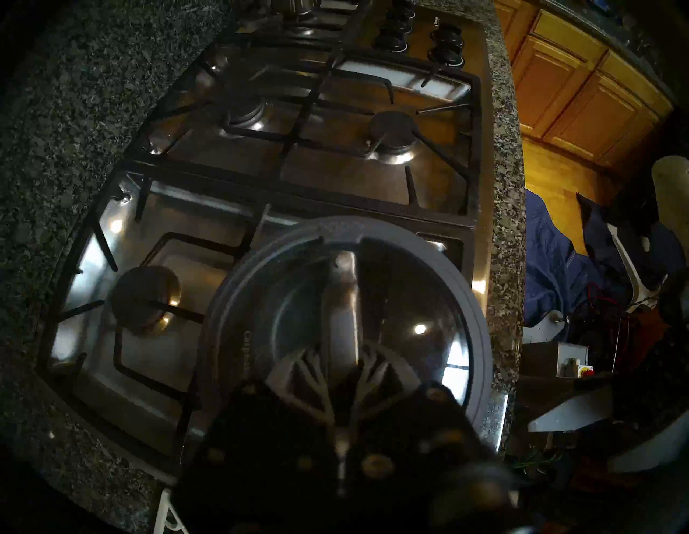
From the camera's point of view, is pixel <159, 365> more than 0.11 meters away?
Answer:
Yep.
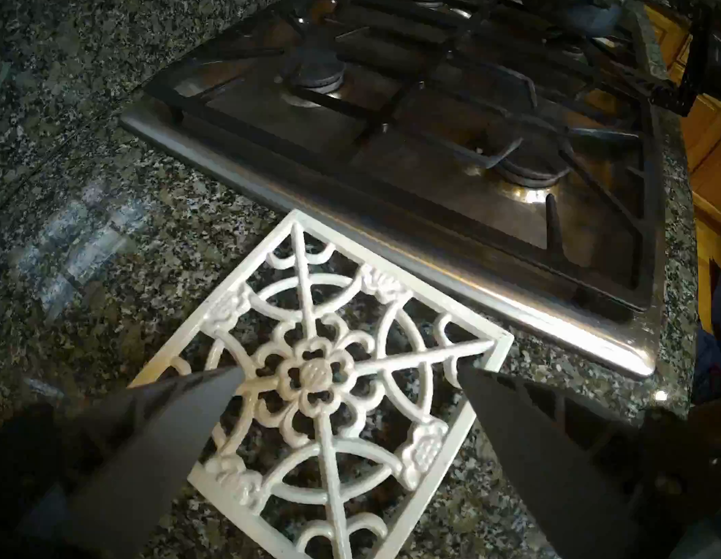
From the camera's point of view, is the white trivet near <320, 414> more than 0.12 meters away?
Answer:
Yep.
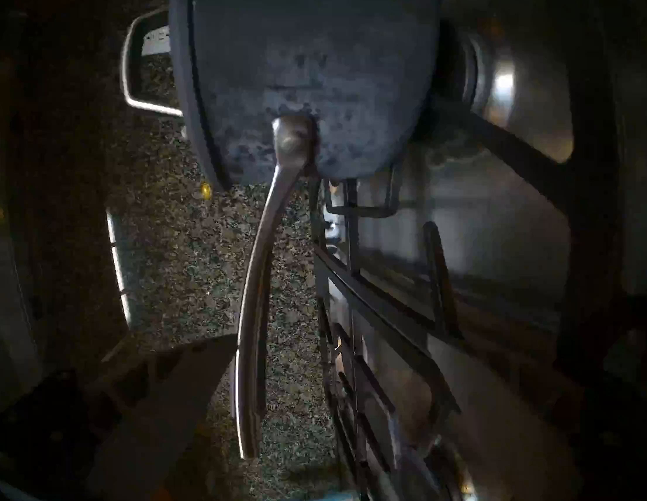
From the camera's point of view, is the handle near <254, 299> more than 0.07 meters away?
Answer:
Yep.
